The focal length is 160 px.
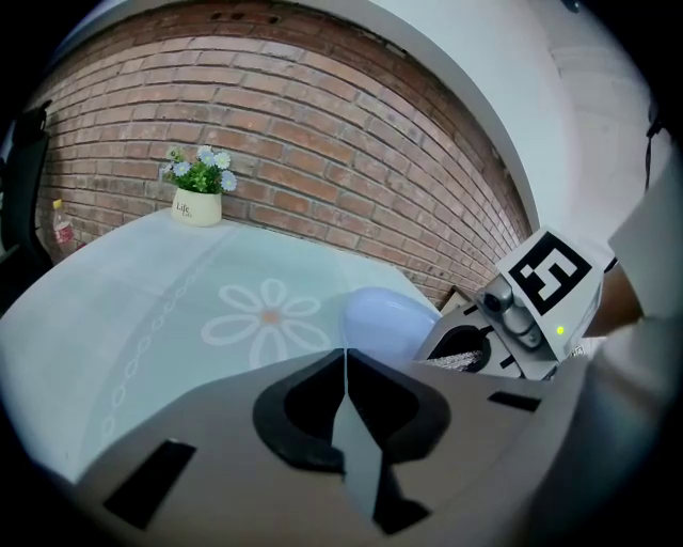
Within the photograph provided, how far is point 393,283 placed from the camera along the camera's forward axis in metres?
0.443

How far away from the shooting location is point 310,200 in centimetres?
43.4

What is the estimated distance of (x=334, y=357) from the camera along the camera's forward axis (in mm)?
96

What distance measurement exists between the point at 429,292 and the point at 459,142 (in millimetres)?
700

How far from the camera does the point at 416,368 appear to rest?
0.067 meters

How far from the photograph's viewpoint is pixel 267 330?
0.551 feet

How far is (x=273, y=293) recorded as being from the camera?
22.6 centimetres

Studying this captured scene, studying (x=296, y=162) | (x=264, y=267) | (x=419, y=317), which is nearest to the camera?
(x=264, y=267)

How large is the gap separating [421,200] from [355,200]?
24.9cm

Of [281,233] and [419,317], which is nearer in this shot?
[419,317]

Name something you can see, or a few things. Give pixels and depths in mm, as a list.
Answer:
- sparkly pink scrubber (461,364): 115 mm
- blue plate (386,319): 273 mm

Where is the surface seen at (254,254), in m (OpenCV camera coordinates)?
(-0.172, -0.033, 0.295)

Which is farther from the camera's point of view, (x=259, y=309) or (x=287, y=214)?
(x=287, y=214)

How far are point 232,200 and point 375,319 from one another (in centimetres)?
46.7

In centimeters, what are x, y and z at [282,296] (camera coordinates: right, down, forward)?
(-8.8, 3.7, 22.8)

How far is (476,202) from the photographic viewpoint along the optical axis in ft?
1.907

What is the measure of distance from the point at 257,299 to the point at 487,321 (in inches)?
10.49

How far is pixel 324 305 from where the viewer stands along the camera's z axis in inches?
9.87
